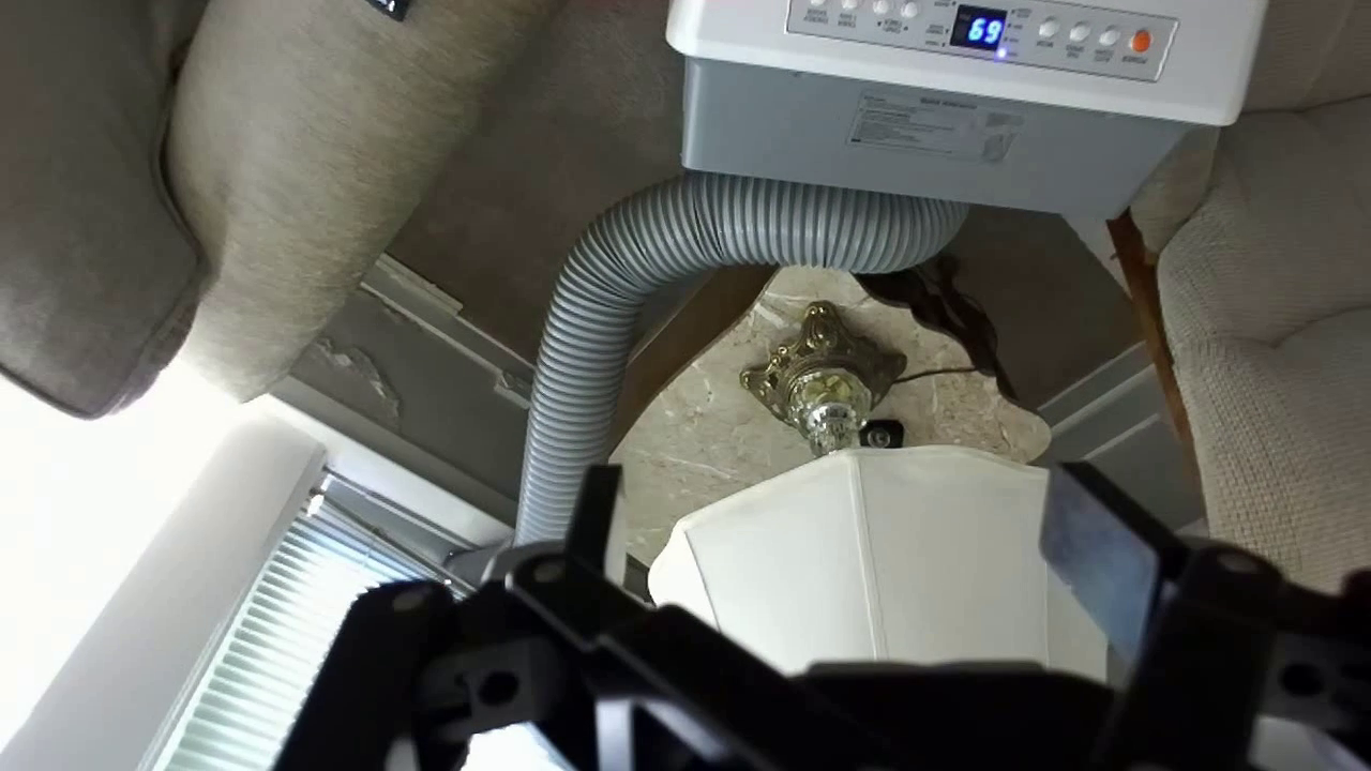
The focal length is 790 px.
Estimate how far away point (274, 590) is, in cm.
118.9
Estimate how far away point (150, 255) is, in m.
0.815
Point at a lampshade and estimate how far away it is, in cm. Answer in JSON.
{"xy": [932, 567], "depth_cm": 67.1}
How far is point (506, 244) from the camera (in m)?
1.649
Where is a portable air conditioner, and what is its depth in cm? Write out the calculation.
Location: (942, 71)
Edges: (684, 111), (1240, 111)
Span in the image = 1240 - 684 = 556 px
Physical span ≈ 47.0 cm
Depth = focal length · physical span / span in the image = 790 · 47.0 / 556 = 66.8 cm
